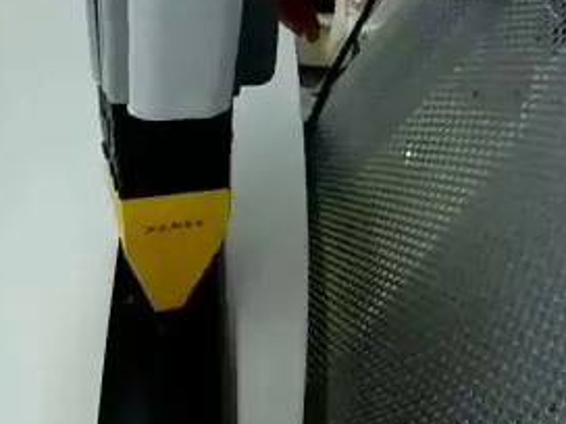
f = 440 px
distance camera the surface at [92, 190]
Report lengths in centimetres. Return JSON.
Answer: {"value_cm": 18.5}
Which is closer to the camera if you compare the surface at [50, 179] and the surface at [94, 387]? Return JSON.
Answer: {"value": "surface at [94, 387]"}
What is the depth value of the surface at [465, 1], in centimetres? Return JSON.
Answer: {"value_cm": 15.4}
In this image, is the surface at [98, 373] over 25cm away from the camera? Return JSON.
Answer: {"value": false}
Give me the range from the camera to the surface at [354, 227]. Report lengths in centimetres. Return JSON.
Answer: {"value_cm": 18.1}
